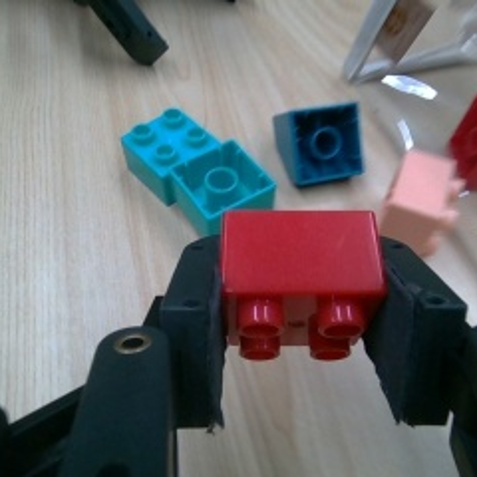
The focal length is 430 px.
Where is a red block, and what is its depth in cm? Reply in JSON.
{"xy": [301, 263], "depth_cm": 8.7}
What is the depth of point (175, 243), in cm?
17.9
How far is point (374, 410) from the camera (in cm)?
14.4
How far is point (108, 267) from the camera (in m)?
0.171
